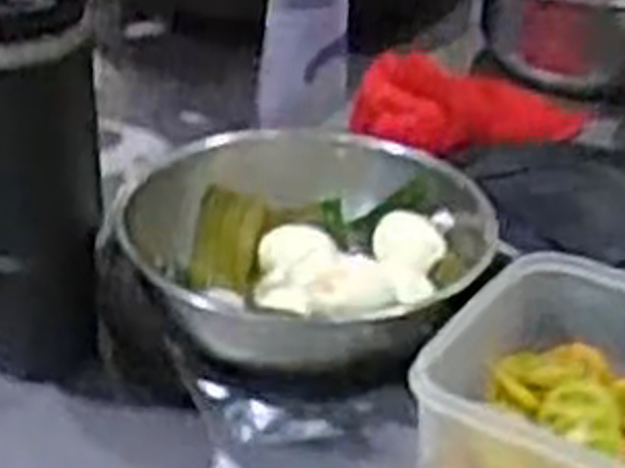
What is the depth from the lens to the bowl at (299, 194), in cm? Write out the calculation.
Opposite edges: (109, 231), (499, 231)
Real span across the line of sight: about 23.4 cm
Span in pixels = 499 - 109 = 390 px
Focal length: about 1480 px
Depth = focal length * real span / span in pixels = 1480 * 23.4 / 390 = 88.8 cm
